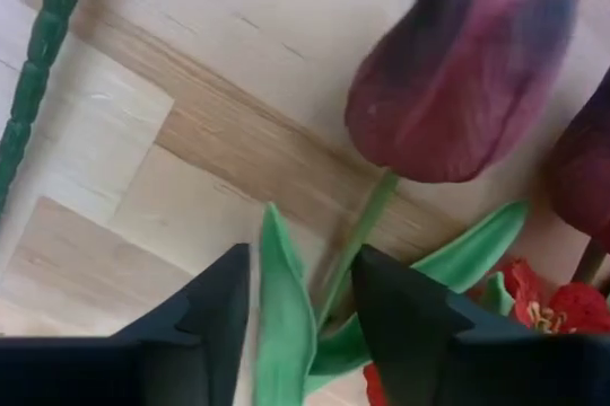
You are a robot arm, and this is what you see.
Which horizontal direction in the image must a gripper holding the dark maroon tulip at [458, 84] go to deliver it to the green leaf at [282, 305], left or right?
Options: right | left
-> left
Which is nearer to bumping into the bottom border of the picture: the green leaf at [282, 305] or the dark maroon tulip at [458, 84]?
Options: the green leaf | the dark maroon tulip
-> the green leaf
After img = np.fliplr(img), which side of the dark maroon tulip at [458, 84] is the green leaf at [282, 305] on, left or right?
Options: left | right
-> right
